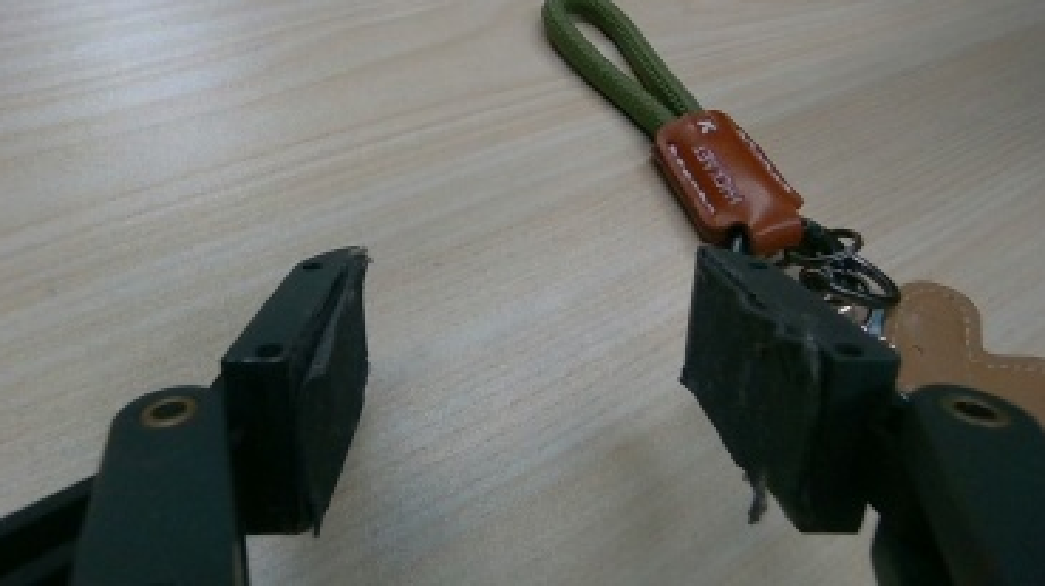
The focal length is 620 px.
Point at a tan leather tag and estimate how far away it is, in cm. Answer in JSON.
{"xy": [734, 193], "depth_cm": 14.3}
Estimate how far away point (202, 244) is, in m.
0.128
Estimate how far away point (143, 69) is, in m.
0.157
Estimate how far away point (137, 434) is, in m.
0.062
